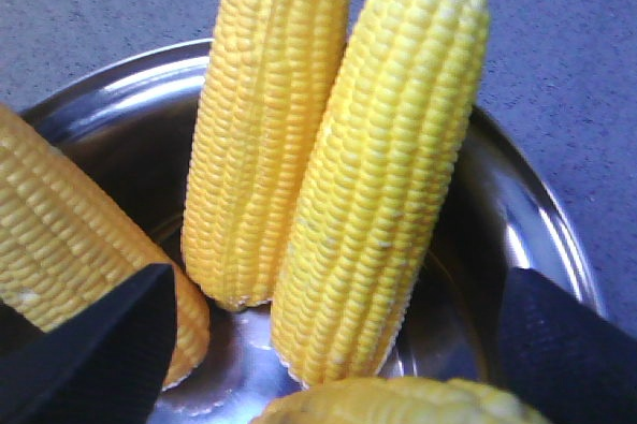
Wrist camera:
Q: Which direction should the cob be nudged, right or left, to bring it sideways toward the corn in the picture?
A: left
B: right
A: A: left
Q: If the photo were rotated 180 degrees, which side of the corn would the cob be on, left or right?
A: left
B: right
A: A: left
